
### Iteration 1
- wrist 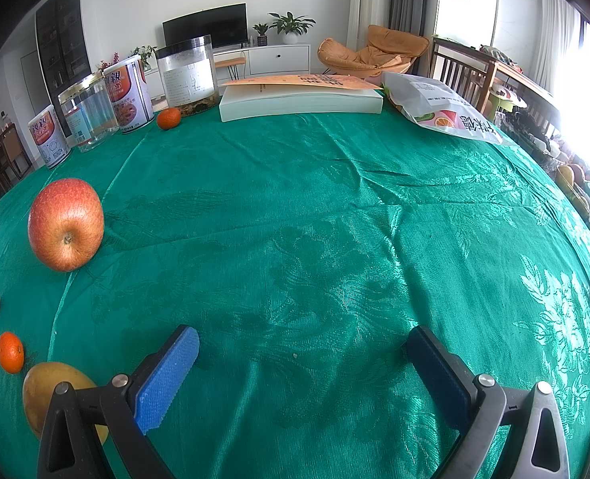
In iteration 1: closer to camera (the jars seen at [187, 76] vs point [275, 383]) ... point [275, 383]

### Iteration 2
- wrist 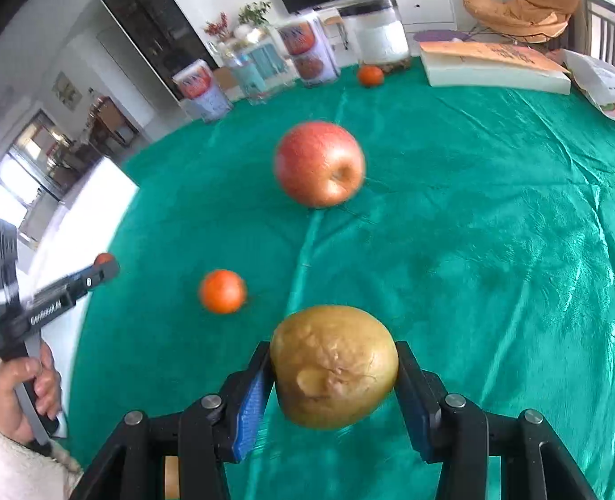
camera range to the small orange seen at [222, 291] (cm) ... 18.4
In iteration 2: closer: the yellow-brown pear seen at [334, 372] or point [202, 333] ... yellow-brown pear seen at [334, 372]
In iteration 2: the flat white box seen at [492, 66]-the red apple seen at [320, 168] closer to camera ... red apple
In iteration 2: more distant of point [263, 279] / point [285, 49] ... point [285, 49]
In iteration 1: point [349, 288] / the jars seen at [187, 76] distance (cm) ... 32.7
